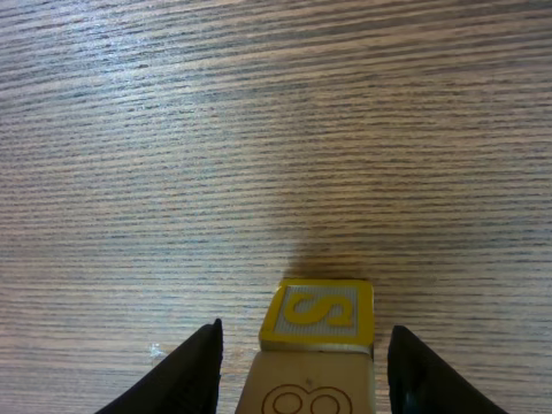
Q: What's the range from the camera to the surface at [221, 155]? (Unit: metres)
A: 0.113 metres.
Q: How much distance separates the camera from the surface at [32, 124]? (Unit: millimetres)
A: 123 millimetres.
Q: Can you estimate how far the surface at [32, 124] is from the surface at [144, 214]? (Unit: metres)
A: 0.044 metres.
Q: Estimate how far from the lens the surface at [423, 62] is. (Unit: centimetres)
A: 9.2 centimetres.
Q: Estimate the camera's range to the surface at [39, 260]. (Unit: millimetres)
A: 144 millimetres.
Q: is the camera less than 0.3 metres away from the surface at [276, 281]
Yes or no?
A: Yes.
